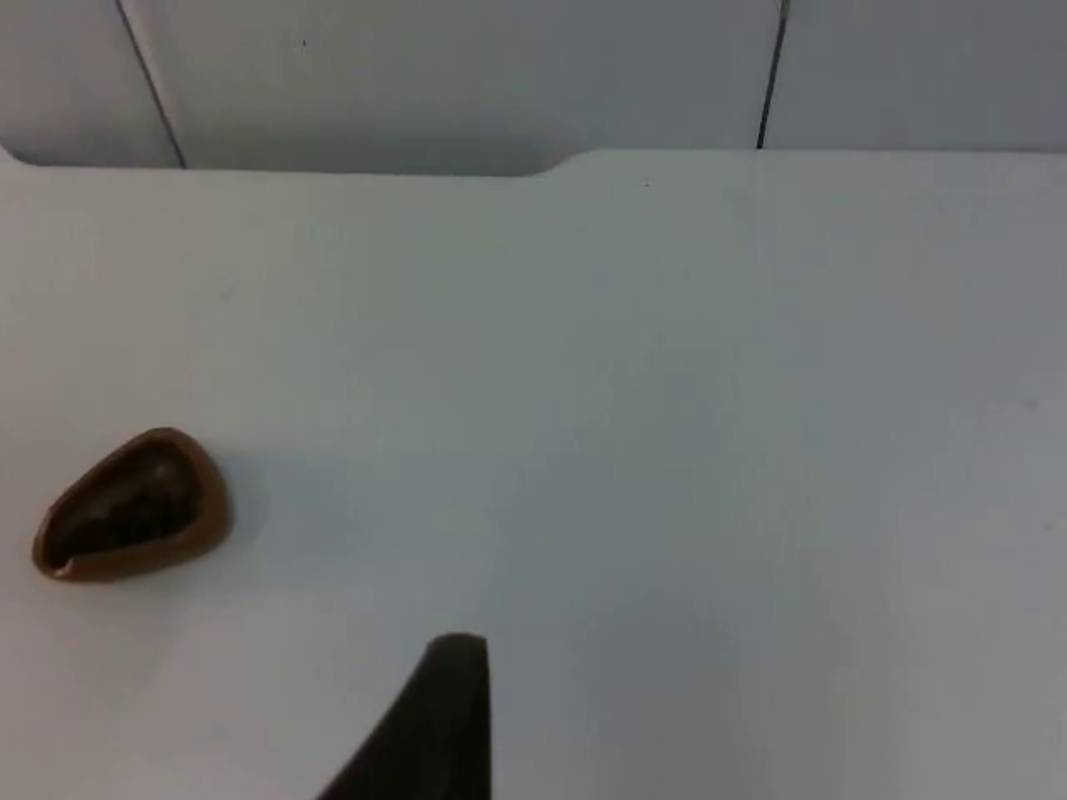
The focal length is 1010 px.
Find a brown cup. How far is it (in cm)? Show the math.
Position in the image: (150, 509)
Edges: (100, 464), (153, 570)
Span in the image = √((153 - 100)² + (570 - 464)²) = 119 px
Real span ≈ 6.3 cm
Depth = focal length · real span / span in the image = 1010 · 6.3 / 119 = 53.5 cm
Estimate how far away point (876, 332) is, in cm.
58.3
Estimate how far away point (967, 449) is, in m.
0.534
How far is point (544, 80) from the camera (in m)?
0.645
